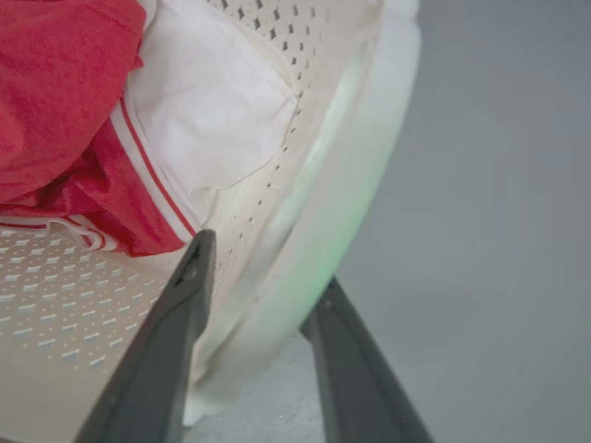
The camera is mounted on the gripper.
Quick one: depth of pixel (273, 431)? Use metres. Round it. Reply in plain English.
Pixel (273, 431) has a depth from the camera of 0.25 m.

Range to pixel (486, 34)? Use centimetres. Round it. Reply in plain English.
Seen from the camera, pixel (486, 34) lies at a depth of 25 cm.

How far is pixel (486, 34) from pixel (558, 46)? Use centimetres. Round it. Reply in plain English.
Straight-line distance, pixel (486, 34) to pixel (558, 46): 5 cm.

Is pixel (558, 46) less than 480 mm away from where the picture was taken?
yes

